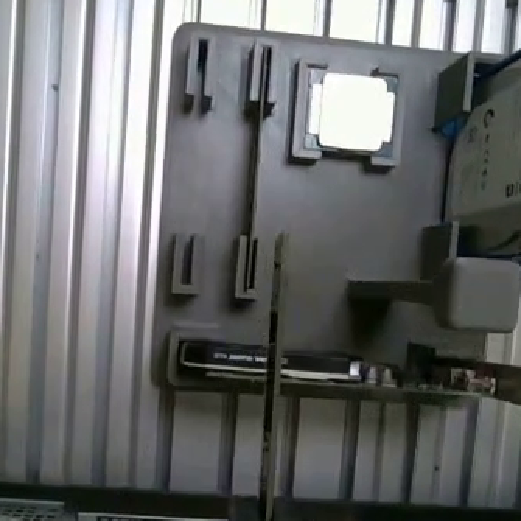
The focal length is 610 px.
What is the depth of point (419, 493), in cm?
40.0
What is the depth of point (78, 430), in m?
0.376
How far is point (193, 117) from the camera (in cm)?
36.0
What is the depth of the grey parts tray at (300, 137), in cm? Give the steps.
Real size ~ 17.3 cm
Edge pixels: (162, 207), (444, 180)
Size in pixels = sqrt((444 - 162)**2 + (207 - 180)**2) = 283 px
Distance = focal length * real size / size in pixels = 610 * 17.3 / 283 = 37.3 cm
